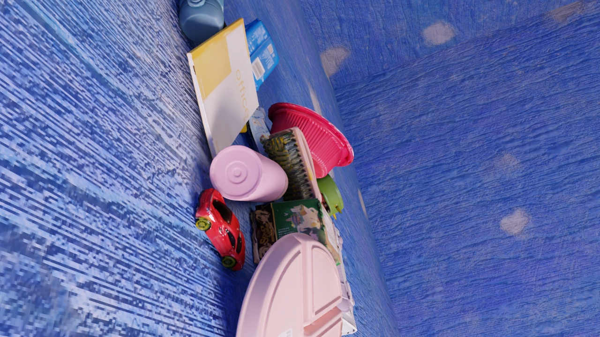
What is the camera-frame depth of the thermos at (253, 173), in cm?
59.5
